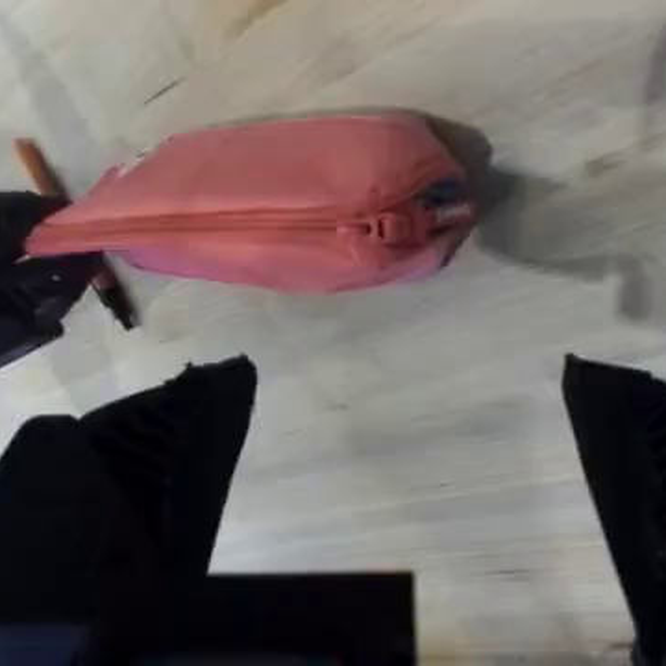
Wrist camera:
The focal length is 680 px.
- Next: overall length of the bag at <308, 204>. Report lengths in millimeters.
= 211
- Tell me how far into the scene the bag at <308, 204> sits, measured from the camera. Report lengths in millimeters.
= 273
